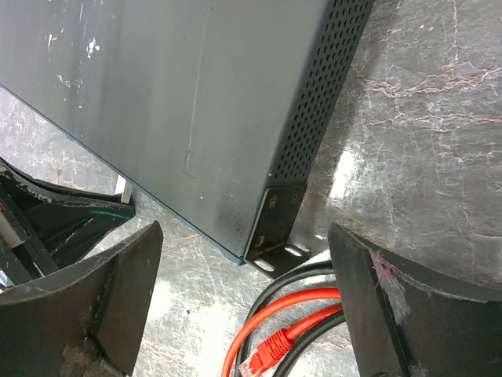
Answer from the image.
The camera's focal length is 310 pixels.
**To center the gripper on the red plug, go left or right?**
right

